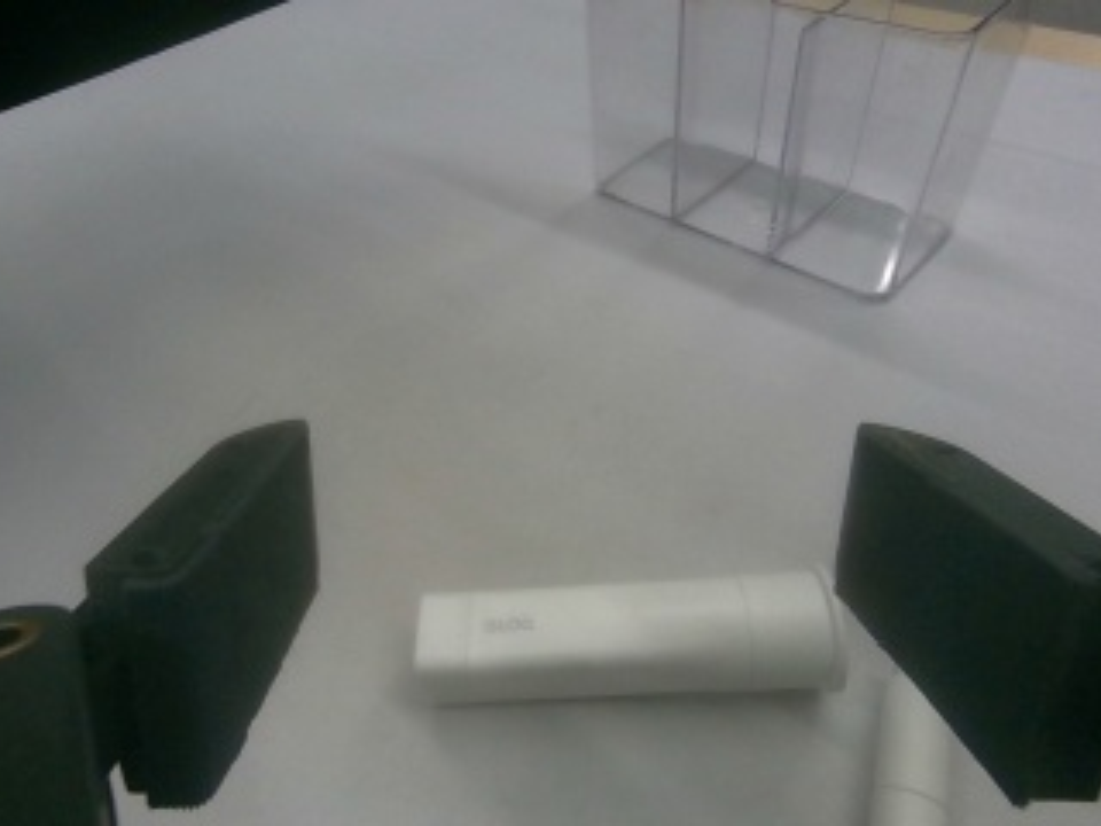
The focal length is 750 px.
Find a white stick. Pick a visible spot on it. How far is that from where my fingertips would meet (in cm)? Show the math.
Where the fingertips would meet: pixel (567, 457), depth ≈ 11.2 cm
White stick: pixel (624, 634), depth ≈ 15.4 cm
Forward = object depth − fingertip depth = 15.4 − 11.2 = 4.2 cm
Right of the fingertips ≈ 1.5 cm
Down from the fingertips ≈ 3.9 cm
Distance = √(forward² + right² + down²) = √(4.2² + 1.5² + 3.9²) = 5.9 cm
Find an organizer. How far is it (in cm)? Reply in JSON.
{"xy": [813, 118], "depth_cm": 22.3}
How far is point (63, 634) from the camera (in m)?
0.060
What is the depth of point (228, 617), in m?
0.071
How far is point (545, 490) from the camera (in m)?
0.211
